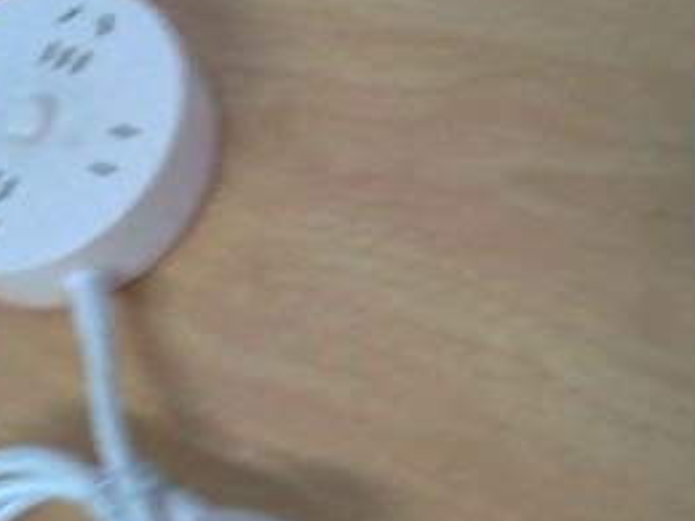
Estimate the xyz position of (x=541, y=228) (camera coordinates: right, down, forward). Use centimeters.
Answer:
(5.4, -0.9, 29.6)

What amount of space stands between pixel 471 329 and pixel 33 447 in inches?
4.87

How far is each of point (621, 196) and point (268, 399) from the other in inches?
4.46

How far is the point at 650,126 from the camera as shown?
0.985 feet

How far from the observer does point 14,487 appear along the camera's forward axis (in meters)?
0.284

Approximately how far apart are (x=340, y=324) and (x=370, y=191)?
43 millimetres

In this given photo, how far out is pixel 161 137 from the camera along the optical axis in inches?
11.99

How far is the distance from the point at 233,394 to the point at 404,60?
11.6 cm

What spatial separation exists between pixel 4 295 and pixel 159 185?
6.1 cm

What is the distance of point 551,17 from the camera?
324 mm

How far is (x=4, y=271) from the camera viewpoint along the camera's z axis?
0.301m

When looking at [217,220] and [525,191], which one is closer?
[525,191]

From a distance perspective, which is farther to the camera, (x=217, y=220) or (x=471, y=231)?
(x=217, y=220)

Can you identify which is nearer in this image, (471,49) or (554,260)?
(554,260)

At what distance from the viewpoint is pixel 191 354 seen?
0.307m

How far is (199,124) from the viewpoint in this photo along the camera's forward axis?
0.319 metres

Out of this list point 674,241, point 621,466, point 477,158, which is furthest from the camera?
point 477,158

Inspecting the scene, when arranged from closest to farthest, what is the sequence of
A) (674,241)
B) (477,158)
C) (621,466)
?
(621,466), (674,241), (477,158)

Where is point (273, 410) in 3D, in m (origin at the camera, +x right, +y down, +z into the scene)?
(-0.021, 0.042, 0.293)

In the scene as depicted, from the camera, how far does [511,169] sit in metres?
0.306

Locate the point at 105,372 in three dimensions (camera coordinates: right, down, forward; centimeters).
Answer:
(-6.7, 3.1, 29.2)

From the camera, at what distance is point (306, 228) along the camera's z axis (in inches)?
12.41

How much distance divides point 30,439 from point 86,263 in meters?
0.056
